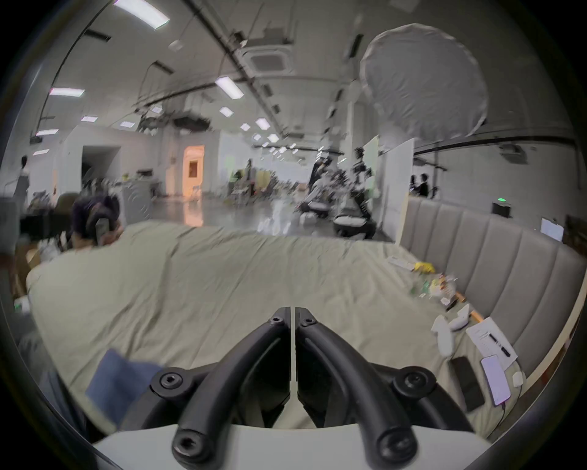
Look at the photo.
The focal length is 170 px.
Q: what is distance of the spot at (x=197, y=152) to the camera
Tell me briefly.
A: Seen from the camera, the spot at (x=197, y=152) lies at a depth of 621.0 cm.
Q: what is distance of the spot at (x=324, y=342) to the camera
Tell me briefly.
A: Seen from the camera, the spot at (x=324, y=342) lies at a depth of 6.9 cm.
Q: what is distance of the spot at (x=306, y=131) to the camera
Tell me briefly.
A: Seen from the camera, the spot at (x=306, y=131) lies at a depth of 672.9 cm.
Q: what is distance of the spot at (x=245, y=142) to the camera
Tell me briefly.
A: Seen from the camera, the spot at (x=245, y=142) lies at a depth of 680.4 cm.
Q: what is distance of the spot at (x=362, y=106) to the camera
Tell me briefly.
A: Seen from the camera, the spot at (x=362, y=106) lies at a depth of 475.8 cm.
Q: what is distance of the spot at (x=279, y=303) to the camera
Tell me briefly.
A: Seen from the camera, the spot at (x=279, y=303) lies at a depth of 45.7 cm.
